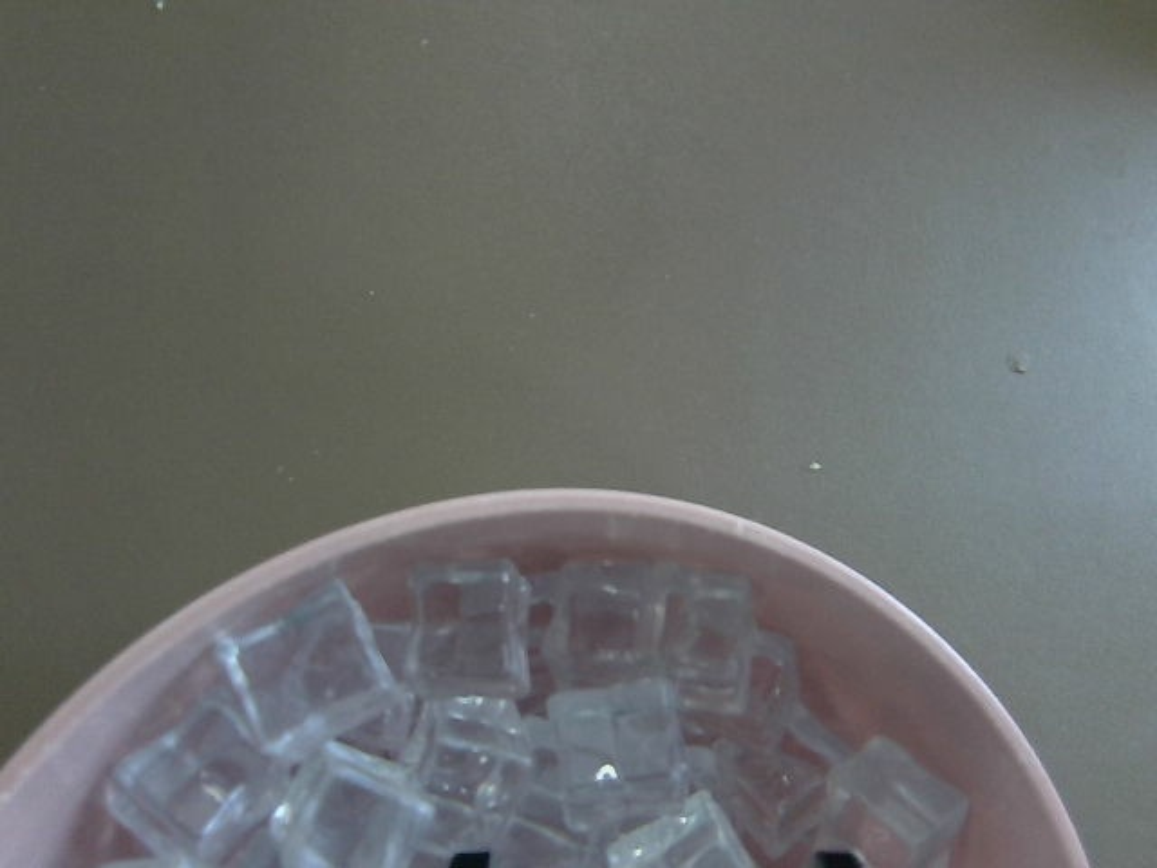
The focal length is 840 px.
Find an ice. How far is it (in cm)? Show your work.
Pixel: (311, 677)
Opposite edges: (245, 706), (373, 642)
Span in the image = sqrt((373 - 245)**2 + (706 - 642)**2) = 143 px
Physical span ~ 2.5 cm
Distance from the camera = focal length * physical span / span in the image = 840 * 2.5 / 143 = 14.7 cm
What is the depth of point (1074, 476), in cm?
27.3
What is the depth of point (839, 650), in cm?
16.9
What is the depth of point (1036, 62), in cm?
29.1
